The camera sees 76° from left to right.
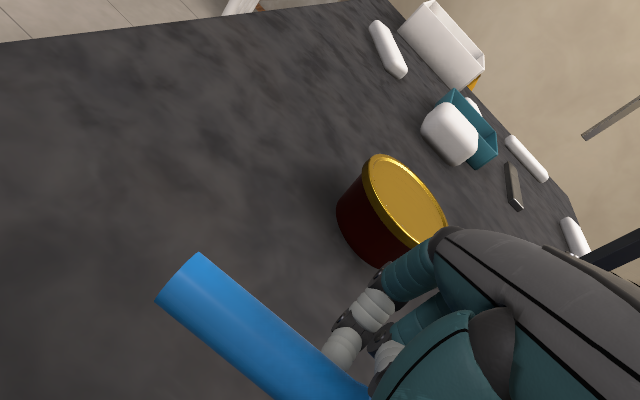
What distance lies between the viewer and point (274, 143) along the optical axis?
0.380m

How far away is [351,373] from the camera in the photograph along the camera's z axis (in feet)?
0.914

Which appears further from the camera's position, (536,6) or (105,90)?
(536,6)

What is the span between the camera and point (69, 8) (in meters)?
1.482

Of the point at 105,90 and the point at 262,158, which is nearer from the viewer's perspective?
the point at 105,90

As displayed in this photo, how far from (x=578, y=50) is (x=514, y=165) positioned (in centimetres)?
250.8

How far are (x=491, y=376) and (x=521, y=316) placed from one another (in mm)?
11

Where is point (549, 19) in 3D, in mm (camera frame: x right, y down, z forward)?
(1607, -1264, 2894)

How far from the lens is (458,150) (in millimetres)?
644

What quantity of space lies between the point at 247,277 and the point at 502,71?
3.362 m

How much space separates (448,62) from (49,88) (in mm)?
944

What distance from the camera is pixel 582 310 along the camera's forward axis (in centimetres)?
6.2

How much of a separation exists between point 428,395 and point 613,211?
3.990 meters

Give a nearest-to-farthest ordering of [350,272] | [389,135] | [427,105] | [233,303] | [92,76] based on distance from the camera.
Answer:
[233,303], [92,76], [350,272], [389,135], [427,105]

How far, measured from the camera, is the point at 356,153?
480mm

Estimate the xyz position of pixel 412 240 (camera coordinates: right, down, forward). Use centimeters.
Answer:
(7.3, 3.2, 32.7)

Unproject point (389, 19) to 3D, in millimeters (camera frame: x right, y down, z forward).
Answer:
(179, -466, 1066)

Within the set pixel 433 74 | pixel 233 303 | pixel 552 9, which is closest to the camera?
pixel 233 303

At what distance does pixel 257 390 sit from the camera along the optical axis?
22.7cm

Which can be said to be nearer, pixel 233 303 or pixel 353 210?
pixel 233 303

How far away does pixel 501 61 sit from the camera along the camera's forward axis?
10.190 feet

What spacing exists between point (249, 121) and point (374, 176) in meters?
0.124

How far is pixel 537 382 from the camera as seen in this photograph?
6.0cm
